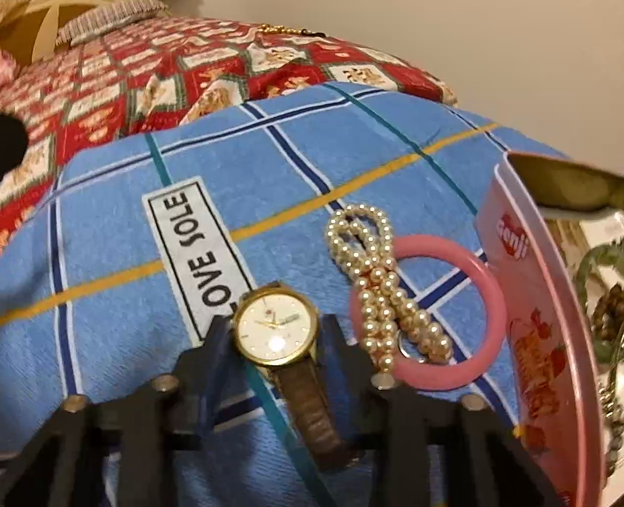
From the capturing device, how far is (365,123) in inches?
8.13

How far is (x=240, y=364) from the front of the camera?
11.4cm

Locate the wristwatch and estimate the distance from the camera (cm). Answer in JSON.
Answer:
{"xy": [276, 324], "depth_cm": 11.6}

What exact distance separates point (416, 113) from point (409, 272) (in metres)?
0.144

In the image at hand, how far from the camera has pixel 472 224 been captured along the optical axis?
16.4cm

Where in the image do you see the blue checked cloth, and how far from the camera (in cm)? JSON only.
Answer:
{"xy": [118, 286], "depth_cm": 12.6}

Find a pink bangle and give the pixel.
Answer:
(488, 301)

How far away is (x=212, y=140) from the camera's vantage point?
186mm

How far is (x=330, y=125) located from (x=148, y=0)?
1.771 meters

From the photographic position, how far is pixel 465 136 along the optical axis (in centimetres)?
20.3

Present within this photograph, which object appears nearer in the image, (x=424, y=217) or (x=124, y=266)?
(x=124, y=266)

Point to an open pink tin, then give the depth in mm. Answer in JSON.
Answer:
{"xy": [526, 306], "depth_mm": 110}

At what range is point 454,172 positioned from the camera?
0.183m

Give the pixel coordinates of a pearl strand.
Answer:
(380, 286)

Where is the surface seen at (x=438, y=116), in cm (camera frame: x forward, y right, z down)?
(21.7, 10.5, -10.8)

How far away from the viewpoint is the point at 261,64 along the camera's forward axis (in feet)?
1.019

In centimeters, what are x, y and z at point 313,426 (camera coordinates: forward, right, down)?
(9.6, 0.2, 6.0)

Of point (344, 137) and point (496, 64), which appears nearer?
point (344, 137)

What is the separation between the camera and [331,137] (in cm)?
19.7

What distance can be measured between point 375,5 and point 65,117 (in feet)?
4.470

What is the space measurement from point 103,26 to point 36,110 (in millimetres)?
1191

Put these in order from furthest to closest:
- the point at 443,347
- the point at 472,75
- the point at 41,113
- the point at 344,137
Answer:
the point at 472,75
the point at 41,113
the point at 344,137
the point at 443,347
